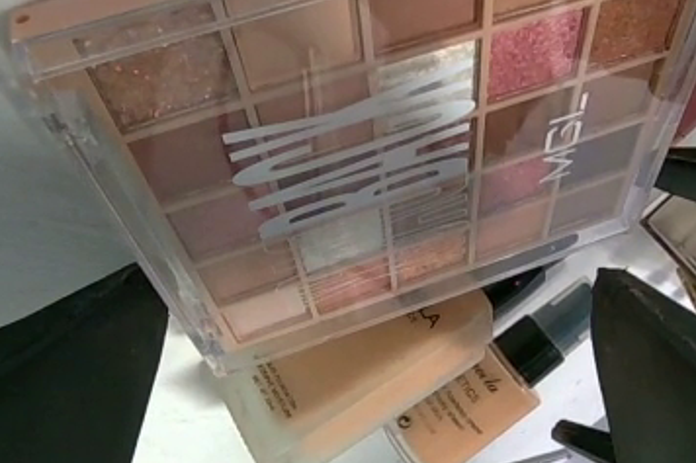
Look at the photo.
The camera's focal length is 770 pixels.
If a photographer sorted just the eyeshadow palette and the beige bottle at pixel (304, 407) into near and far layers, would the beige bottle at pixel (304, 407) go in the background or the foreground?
The background
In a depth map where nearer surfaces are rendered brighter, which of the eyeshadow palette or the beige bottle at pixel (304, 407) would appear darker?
The beige bottle
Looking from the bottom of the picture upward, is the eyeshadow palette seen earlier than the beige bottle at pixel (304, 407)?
No
